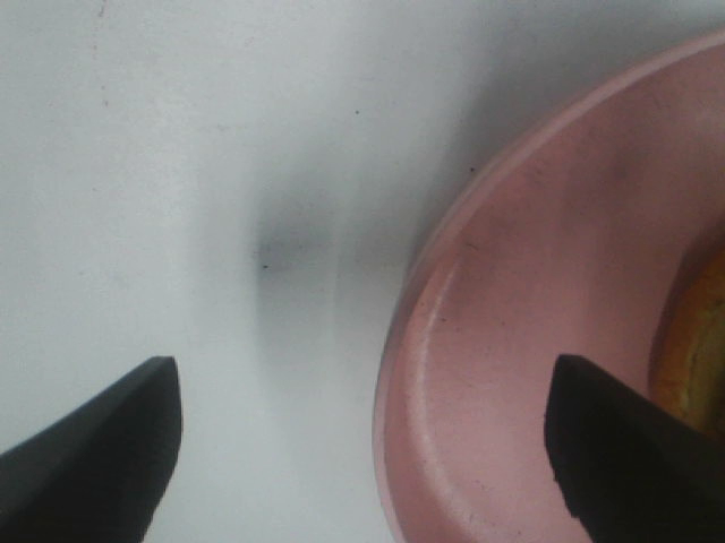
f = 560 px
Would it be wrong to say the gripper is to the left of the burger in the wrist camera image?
no
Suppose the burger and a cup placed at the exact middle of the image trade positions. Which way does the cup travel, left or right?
right
